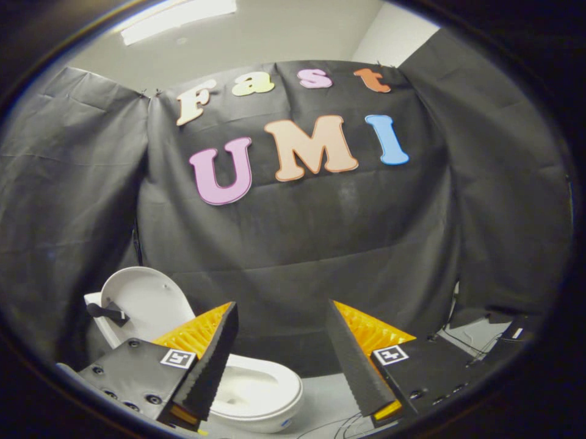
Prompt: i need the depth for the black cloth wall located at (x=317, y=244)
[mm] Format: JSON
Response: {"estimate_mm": 739}

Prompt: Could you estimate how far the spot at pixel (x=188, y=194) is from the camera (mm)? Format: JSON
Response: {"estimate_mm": 788}

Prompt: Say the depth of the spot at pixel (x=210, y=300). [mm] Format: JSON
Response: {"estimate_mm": 722}

